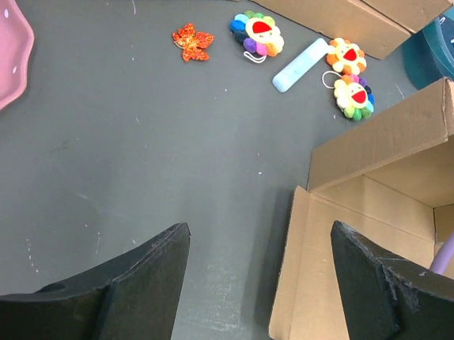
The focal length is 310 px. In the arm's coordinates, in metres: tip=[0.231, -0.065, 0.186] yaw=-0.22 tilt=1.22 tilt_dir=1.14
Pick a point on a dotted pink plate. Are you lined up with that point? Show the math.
Dotted pink plate: at (17, 33)
Going straight down, the gripper lands at: (173, 255)
Offset right in the image ≈ -0.154 m
Offset up in the image ≈ 0.180 m
Image right, in the arm's axes = (cos(yaw), sin(yaw)) = (cos(-0.22), sin(-0.22)) = (0.976, -0.218)
Image up, in the arm's axes = (-sin(yaw), cos(yaw)) = (0.218, 0.976)
Move = offset right * image right + offset up * image up = -0.154 * (0.976, -0.218) + 0.180 * (0.218, 0.976) = (-0.111, 0.209) m
Target = tip + move = (0.231, -0.065) + (-0.111, 0.209) = (0.120, 0.144) m
Distance to move = sqrt((-0.111)^2 + 0.209^2) = 0.237 m
Lined up (within 0.02 m)? 0.237 >= 0.02, so no
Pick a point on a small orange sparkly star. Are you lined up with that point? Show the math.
Small orange sparkly star: at (192, 43)
Going straight down, the gripper lands at: (173, 255)
Offset right in the image ≈ -0.002 m
Offset up in the image ≈ 0.237 m
Image right, in the arm's axes = (cos(yaw), sin(yaw)) = (cos(-0.22), sin(-0.22)) = (0.976, -0.218)
Image up, in the arm's axes = (-sin(yaw), cos(yaw)) = (0.218, 0.976)
Move = offset right * image right + offset up * image up = -0.002 * (0.976, -0.218) + 0.237 * (0.218, 0.976) = (0.050, 0.232) m
Target = tip + move = (0.231, -0.065) + (0.050, 0.232) = (0.281, 0.167) m
Distance to move = sqrt(0.050^2 + 0.232^2) = 0.237 m
Lined up (within 0.02 m)? 0.237 >= 0.02, so no
